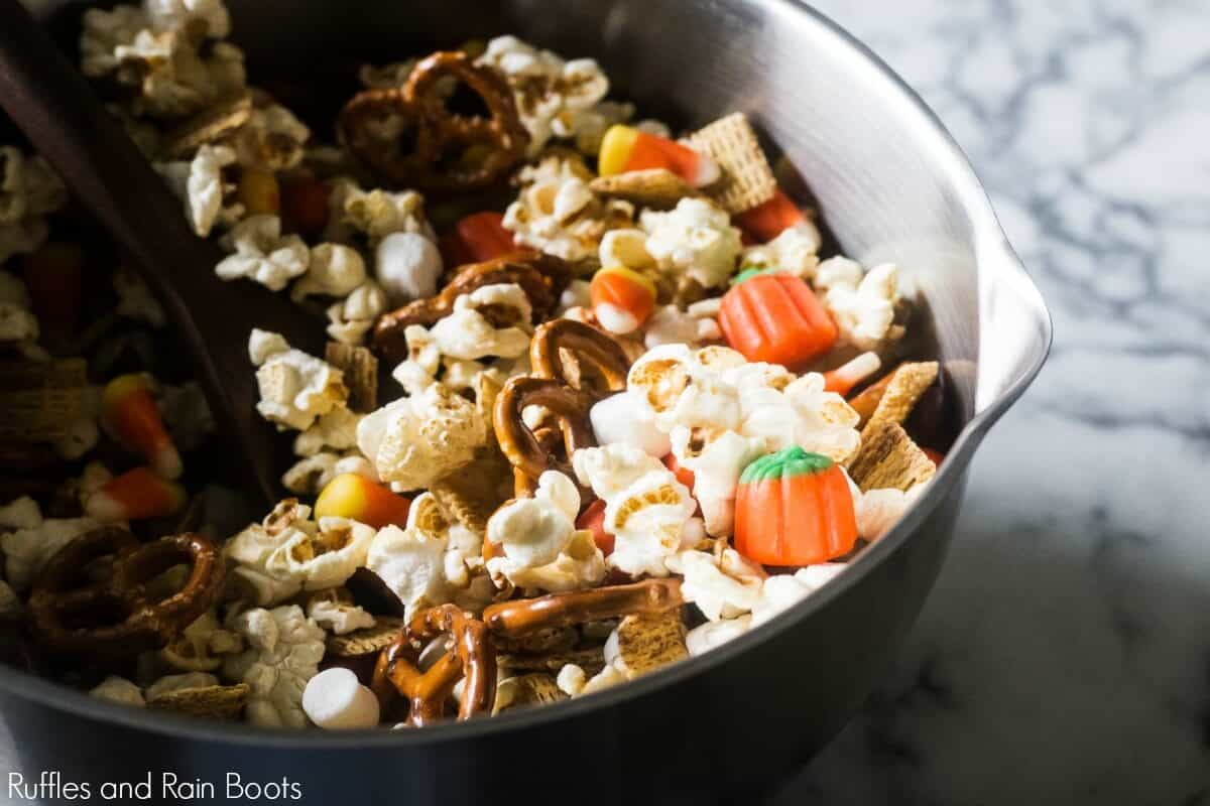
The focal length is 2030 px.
Query: The white popcorn puff located at (296, 552) — how long is it?
Result: 2.6 centimeters
Query: How far into the scene is the candy corn located at (653, 156), counting from the camera?
Result: 41.4 centimeters
Query: How long is the candy corn located at (653, 156), measured along its longest visible side?
Result: 2.5 centimeters
Query: Could a parallel gripper set to 0.8 centimeters close around the candy pumpkin located at (794, 510)?
Result: no
Query: How far is the mini pretzel located at (582, 607) from me, looking through this camera?
Result: 33.1 centimeters
Query: If you measured the mini marshmallow located at (628, 424) with a tape, what would you get along its longest side?
Result: 1.6 centimeters
